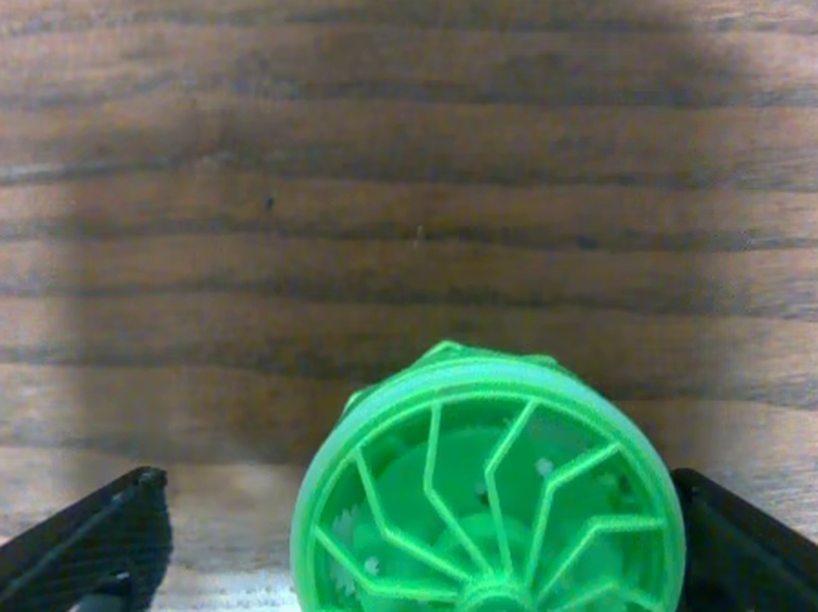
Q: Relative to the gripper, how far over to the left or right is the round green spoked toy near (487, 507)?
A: 1.1 centimetres right, more or less.
